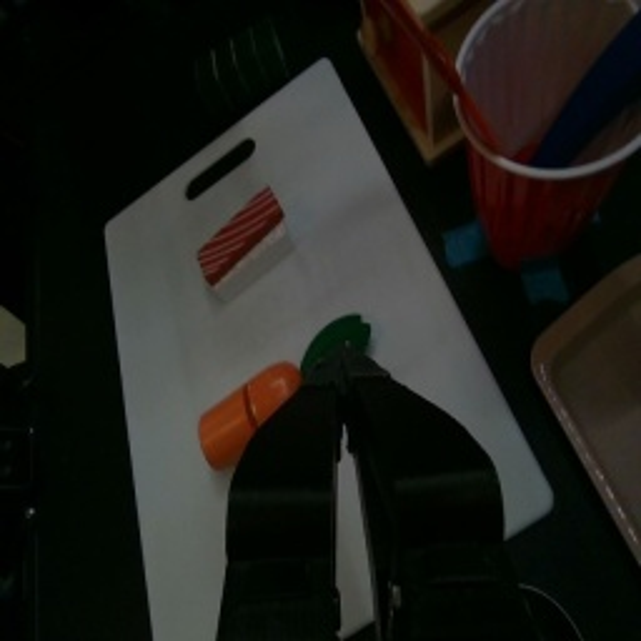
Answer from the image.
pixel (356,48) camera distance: 42.0 centimetres
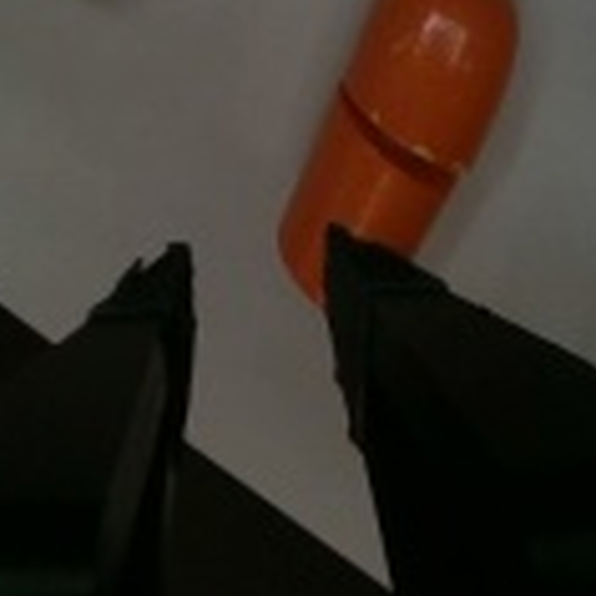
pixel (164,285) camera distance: 12.1 centimetres
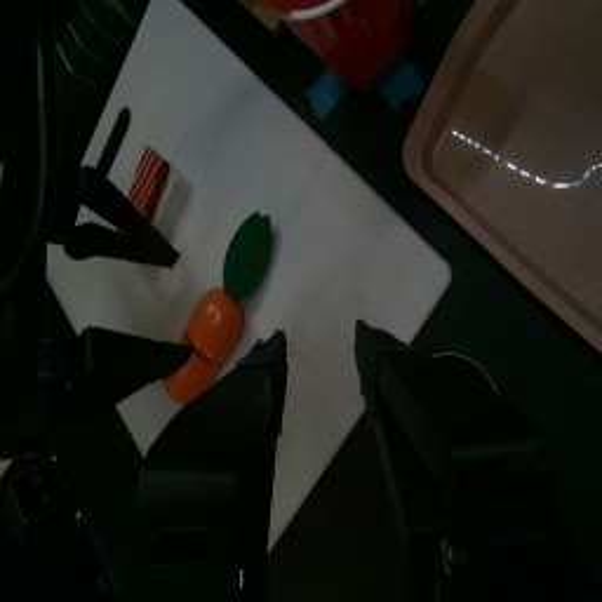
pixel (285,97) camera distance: 31.6 centimetres
